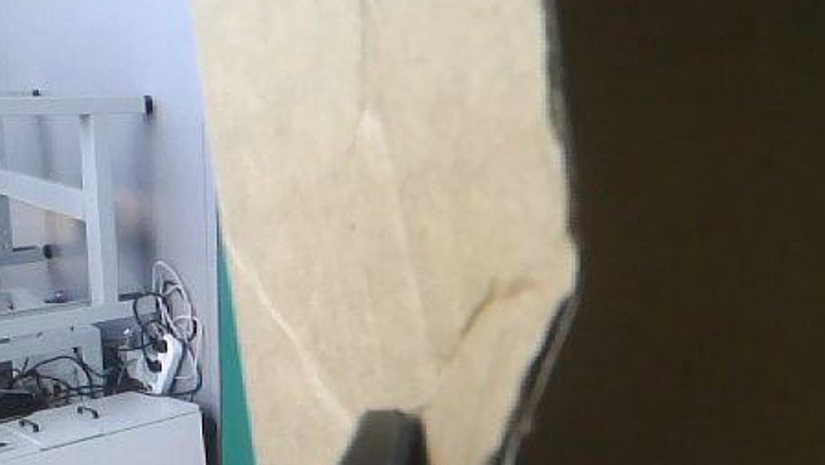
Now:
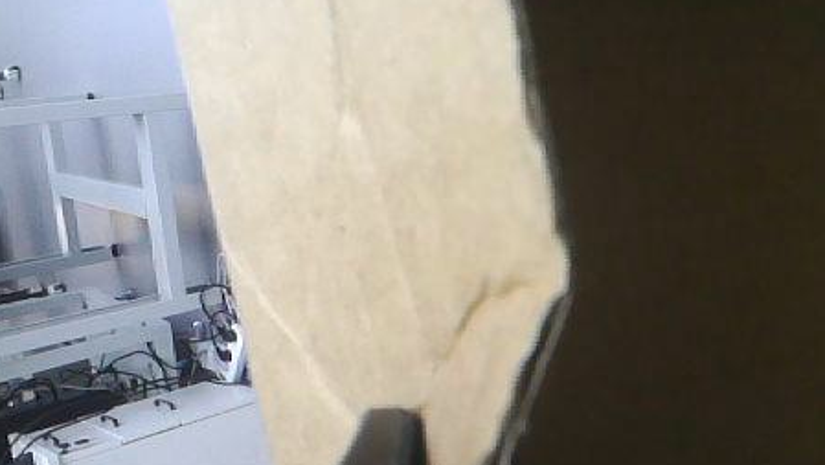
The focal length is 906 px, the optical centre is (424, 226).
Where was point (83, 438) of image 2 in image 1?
[0, 441]
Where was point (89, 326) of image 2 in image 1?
[14, 327]
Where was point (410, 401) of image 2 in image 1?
moved
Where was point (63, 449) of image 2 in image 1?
out of view
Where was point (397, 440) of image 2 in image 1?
on the gripper
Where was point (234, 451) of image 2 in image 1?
[157, 463]
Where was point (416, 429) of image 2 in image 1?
on the gripper
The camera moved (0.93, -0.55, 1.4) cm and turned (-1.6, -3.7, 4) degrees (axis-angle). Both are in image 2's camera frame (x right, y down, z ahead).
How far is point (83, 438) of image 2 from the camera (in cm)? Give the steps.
Same point in image 1: (0, 441)
Lens distortion: small
Without the rotation = (0, 441) rotated by (1.6, 3.7, -4) degrees = (86, 435)
Disparity in x = 86 - 83 = 3 px, too small to triangulate
Depth by eye: about 279.3 cm
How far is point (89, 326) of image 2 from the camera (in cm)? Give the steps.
Same point in image 1: (14, 327)
Lens distortion: small
Without the rotation = (14, 327) rotated by (1.6, 3.7, -4) degrees = (91, 325)
Disparity in x = 91 - 89 = 2 px, too small to triangulate
Depth by eye: about 348.8 cm
